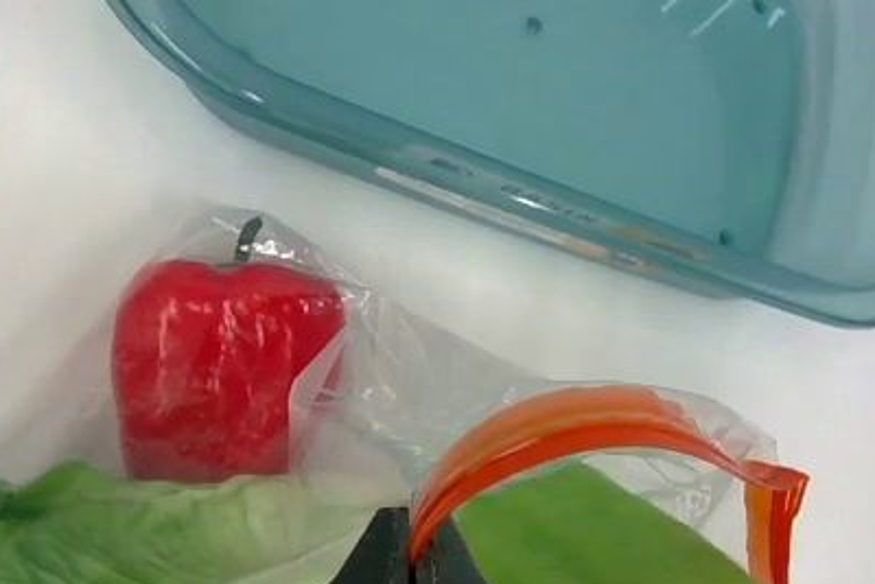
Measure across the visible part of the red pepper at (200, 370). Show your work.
True size: about 6.1 cm
Edges: (112, 368), (300, 373)
Size in the image = sqrt((300 - 112)^2 + (373 - 368)^2) = 188 px
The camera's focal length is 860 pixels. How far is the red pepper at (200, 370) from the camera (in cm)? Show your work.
Distance = focal length * true size / size in the image = 860 * 6.1 / 188 = 27.9 cm
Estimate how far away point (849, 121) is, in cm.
40.4
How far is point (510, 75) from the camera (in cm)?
37.6
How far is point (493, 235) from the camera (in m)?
0.365
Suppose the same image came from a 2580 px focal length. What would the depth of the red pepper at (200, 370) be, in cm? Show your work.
Distance = focal length * true size / size in the image = 2580 * 6.1 / 188 = 83.7 cm
